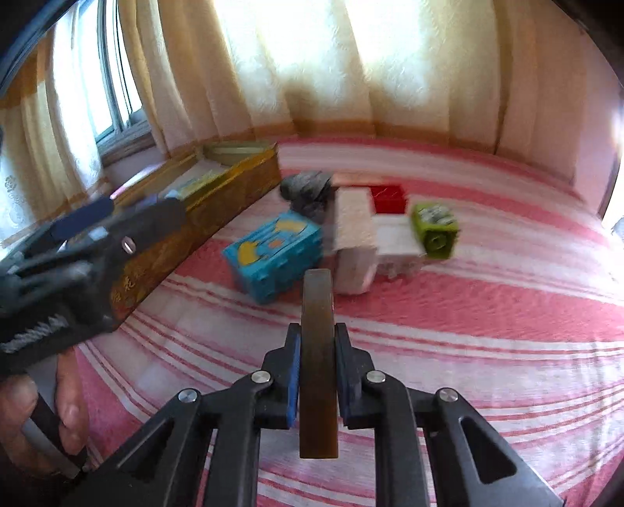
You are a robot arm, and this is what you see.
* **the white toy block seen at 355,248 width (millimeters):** 25
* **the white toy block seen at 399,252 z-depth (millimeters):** 158
